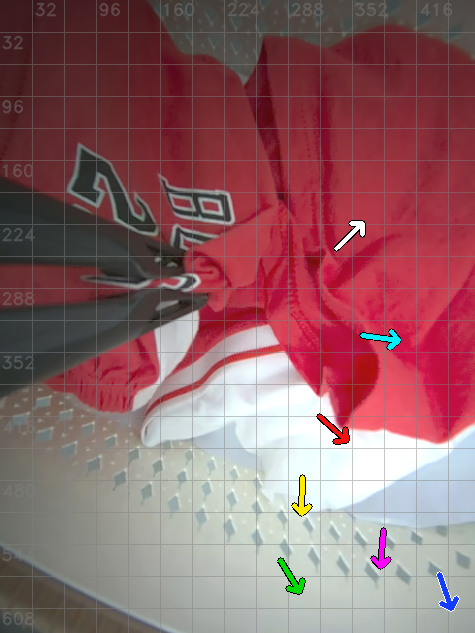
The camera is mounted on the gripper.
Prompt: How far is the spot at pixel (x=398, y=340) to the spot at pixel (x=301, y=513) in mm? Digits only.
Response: 105

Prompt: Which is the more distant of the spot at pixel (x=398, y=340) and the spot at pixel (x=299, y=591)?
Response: spot at pixel (x=299, y=591)

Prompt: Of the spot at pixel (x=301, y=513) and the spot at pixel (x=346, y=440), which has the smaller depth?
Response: spot at pixel (x=346, y=440)

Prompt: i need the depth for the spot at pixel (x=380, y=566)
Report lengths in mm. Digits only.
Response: 150

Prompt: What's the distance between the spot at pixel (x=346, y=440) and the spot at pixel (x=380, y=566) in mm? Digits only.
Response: 60

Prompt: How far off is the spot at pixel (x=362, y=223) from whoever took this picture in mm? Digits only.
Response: 115

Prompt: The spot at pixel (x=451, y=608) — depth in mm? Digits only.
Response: 126

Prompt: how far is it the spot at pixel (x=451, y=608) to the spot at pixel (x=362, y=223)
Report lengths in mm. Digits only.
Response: 150

